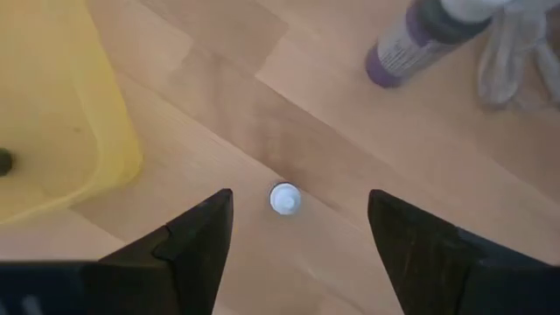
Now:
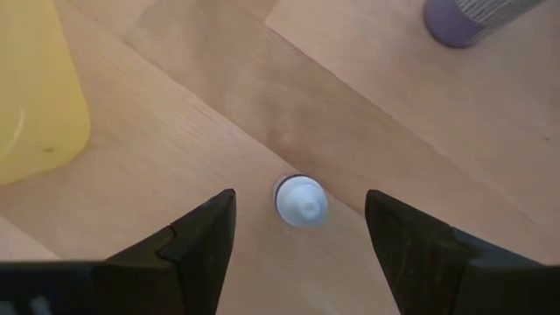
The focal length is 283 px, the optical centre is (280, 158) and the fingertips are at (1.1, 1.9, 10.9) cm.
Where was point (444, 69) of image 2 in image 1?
[381, 102]
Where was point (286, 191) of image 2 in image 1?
[275, 193]
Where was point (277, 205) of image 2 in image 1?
[271, 203]
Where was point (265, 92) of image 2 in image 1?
[257, 124]
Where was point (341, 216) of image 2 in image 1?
[316, 208]
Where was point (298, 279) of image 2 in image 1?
[290, 252]
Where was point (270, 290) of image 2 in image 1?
[270, 261]
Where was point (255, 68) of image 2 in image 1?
[251, 108]
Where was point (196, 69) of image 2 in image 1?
[211, 112]
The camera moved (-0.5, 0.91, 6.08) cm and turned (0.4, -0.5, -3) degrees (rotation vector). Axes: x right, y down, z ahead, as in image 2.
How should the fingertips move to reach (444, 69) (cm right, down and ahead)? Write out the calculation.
Match in image 1: (381, 102)
Lens distortion: small
Without the rotation = (381, 102) rotated by (-0.4, 0.5, 3) degrees = (386, 109)
Parallax in x = 386 - 444 = -58 px
Pixels from centre = 386 - 280 = 106 px
Depth = (focal length * move right - pixels from centre * move ahead) / parallax = (283 * (-0.5) - 106 * 6.08) / (-58) = (-141.5 - 644.48) / (-58) = -785.98 / (-58) = 13.6 cm
Right of the camera = (x - centre x) * depth / focal length = (444 - 280) * 13.6 / 283 = 7.9 cm
Down from the camera = (y - centre y) * depth / focal length = (69 - 158) * 13.6 / 283 = -4.3 cm
From the fingertips = (right, down, depth) - fingertips = (7.9, -4.3, 13.6) - (1.1, 1.9, 10.9) = (6.8, -6.2, 2.7) cm
Is that point where the fingertips would close? no
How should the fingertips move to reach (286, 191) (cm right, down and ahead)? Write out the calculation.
Match in image 1: (275, 193)
Lens distortion: small
Without the rotation = (275, 193) rotated by (-0.4, 0.5, 3) degrees = (276, 195)
Parallax in x = 276 - 286 = -10 px
Pixels from centre = 276 - 280 = -4 px
Depth = (focal length * move right - pixels from centre * move ahead) / parallax = (283 * (-0.5) - (-4) * 6.08) / (-10) = (-141.5 - (-24.32)) / (-10) = -117.18 / (-10) = 11.7 cm
Right of the camera = (x - centre x) * depth / focal length = (286 - 280) * 11.7 / 283 = 0.2 cm
Down from the camera = (y - centre y) * depth / focal length = (191 - 158) * 11.7 / 283 = 1.4 cm
From the fingertips = (right, down, depth) - fingertips = (0.2, 1.4, 11.7) - (1.1, 1.9, 10.9) = (-0.9, -0.5, 0.8) cm
Is that point where the fingertips would close? maybe
